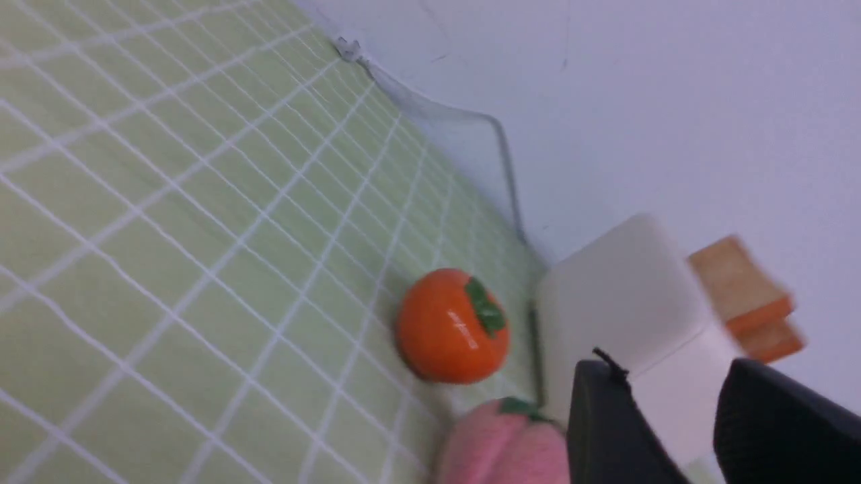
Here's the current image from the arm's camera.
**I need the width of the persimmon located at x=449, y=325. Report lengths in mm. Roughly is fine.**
71 millimetres

